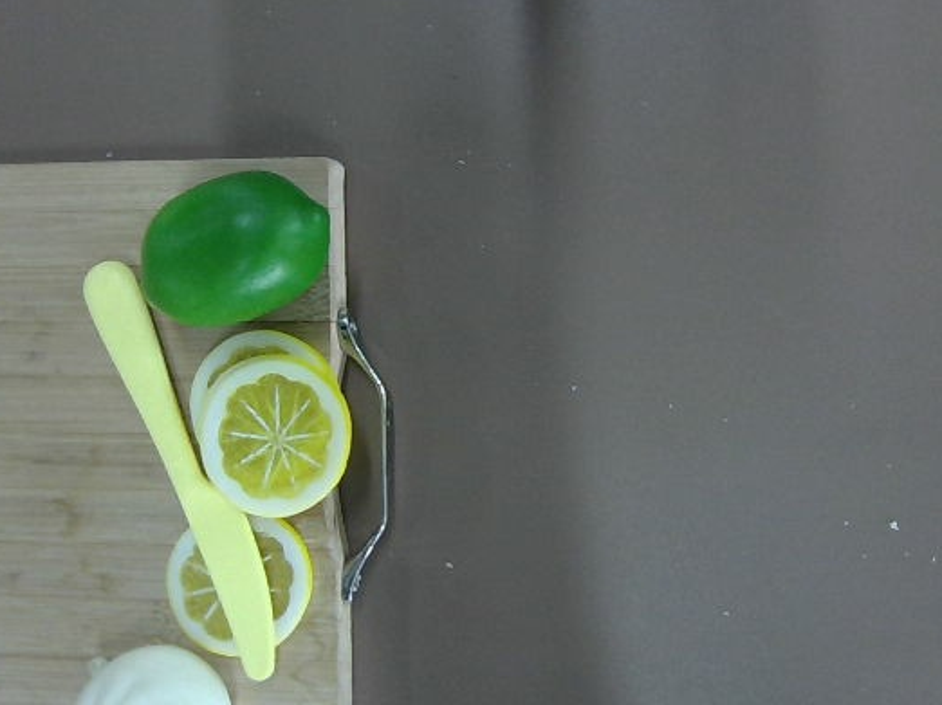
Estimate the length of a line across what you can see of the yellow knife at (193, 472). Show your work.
Real size ≈ 16.7 cm
Edges: (101, 263), (275, 657)
Size in the image = √((275 − 101)² + (657 − 263)²) = 431 px
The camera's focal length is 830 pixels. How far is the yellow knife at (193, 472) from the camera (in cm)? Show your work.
Depth = focal length × real size / size in the image = 830 × 16.7 / 431 = 32.2 cm
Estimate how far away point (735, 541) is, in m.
0.329
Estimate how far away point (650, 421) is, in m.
0.331
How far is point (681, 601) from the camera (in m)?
0.331
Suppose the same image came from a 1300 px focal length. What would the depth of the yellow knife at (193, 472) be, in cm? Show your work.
Depth = focal length × real size / size in the image = 1300 × 16.7 / 431 = 50.4 cm
